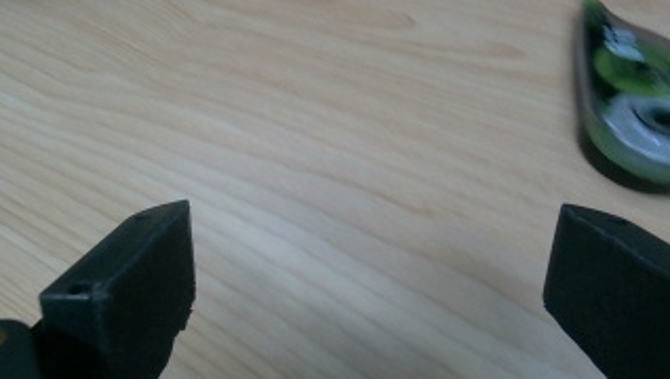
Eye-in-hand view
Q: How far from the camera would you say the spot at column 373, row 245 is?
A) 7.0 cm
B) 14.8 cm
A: B) 14.8 cm
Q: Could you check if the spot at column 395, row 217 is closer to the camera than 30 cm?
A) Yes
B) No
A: A) Yes
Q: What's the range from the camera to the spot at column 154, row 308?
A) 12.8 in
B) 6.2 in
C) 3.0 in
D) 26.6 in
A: C) 3.0 in
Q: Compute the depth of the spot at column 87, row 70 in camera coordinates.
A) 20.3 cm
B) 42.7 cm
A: A) 20.3 cm
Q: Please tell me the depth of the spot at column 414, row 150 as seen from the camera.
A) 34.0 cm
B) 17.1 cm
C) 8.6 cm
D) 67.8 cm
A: B) 17.1 cm
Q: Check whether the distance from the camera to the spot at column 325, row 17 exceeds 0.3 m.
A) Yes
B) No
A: B) No
